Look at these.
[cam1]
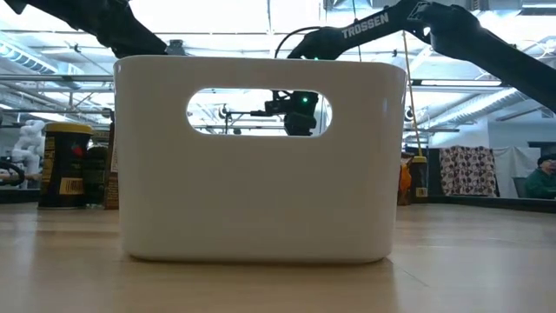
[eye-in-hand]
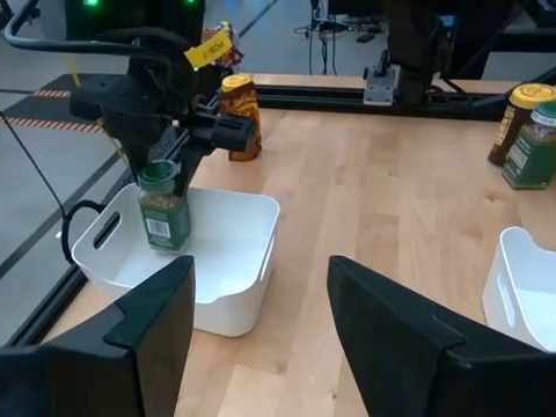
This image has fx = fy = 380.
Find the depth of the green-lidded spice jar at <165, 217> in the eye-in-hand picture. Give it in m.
0.423

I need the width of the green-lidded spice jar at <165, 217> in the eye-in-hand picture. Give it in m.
0.053

